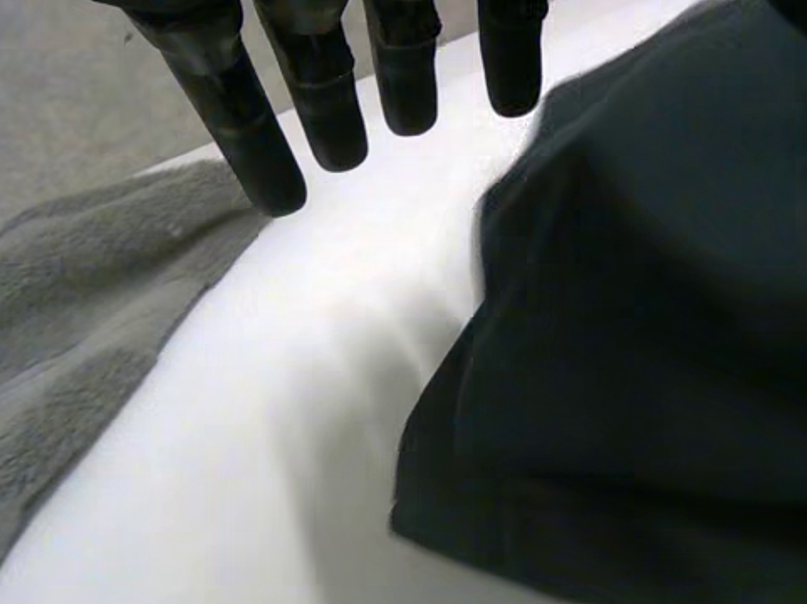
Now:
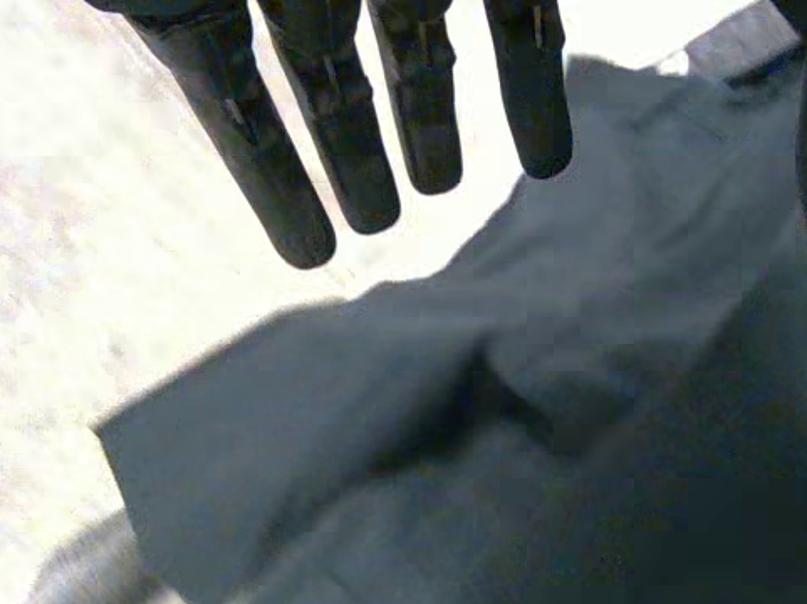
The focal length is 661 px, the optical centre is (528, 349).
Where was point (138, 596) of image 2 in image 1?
[108, 278]
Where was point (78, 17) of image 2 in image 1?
out of view
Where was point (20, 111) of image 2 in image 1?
out of view
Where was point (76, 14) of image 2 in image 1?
out of view
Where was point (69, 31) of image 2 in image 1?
out of view
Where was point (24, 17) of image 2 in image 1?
out of view
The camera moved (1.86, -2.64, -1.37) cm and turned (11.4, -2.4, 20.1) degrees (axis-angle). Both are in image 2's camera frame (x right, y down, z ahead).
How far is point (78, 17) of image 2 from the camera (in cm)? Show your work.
In image 1: out of view, so can't triangulate
Depth ≈ 56.2 cm
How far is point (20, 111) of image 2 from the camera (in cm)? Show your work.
In image 1: out of view, so can't triangulate
Depth ≈ 54.9 cm
